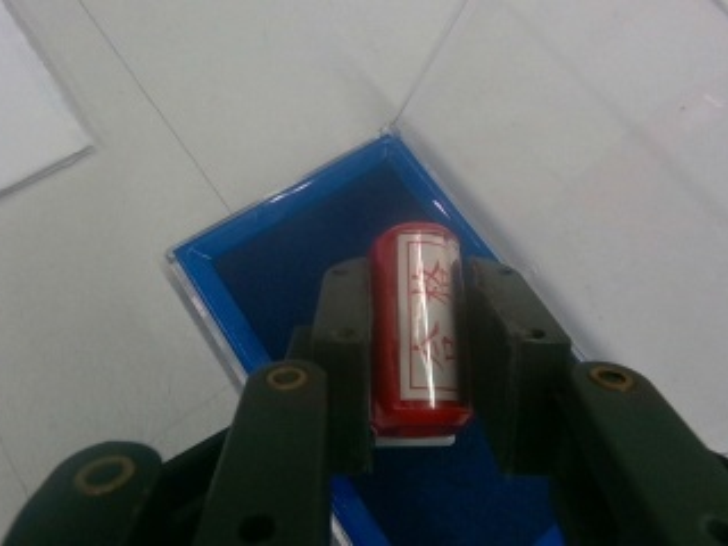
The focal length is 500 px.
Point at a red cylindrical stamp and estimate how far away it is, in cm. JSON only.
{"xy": [419, 408], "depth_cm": 8.5}
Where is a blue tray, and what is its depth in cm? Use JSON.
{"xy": [437, 497], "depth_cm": 13.3}
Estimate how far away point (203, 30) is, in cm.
20.0
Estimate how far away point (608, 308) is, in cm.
17.2
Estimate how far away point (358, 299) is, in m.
0.090
